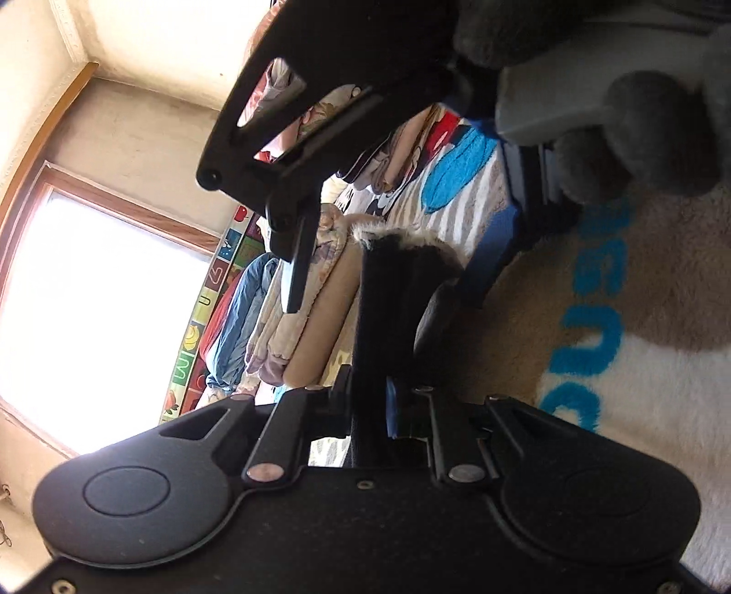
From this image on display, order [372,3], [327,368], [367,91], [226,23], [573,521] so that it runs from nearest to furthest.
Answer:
[573,521], [372,3], [367,91], [327,368], [226,23]

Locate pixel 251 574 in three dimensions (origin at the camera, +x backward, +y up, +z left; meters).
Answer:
(-0.035, -0.041, 0.017)

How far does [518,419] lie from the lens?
0.271ft

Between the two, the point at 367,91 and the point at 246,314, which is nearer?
the point at 367,91

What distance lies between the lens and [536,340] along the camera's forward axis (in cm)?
13.0

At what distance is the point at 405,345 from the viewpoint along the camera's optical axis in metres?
0.147

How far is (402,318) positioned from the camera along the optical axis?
148 mm

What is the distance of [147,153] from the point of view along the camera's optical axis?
1.549m

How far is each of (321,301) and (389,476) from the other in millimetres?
361

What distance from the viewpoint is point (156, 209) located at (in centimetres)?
155.7

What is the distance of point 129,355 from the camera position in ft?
4.963

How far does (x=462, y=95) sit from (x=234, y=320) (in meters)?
1.284

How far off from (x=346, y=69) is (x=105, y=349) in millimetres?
2037

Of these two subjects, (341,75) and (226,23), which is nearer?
(341,75)

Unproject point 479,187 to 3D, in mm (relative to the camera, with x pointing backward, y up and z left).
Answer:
(-222, 75, -79)

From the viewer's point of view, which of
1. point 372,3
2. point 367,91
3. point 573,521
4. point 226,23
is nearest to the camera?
point 573,521

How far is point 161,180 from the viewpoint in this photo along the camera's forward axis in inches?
61.92

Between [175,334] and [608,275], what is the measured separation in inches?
74.99

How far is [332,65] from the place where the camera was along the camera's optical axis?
0.242 feet

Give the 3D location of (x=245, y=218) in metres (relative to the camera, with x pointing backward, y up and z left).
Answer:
(-1.675, 0.398, 0.635)

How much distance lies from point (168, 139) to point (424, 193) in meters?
1.939

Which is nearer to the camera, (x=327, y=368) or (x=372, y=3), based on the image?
(x=372, y=3)

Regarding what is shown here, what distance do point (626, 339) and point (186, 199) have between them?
6.368 feet
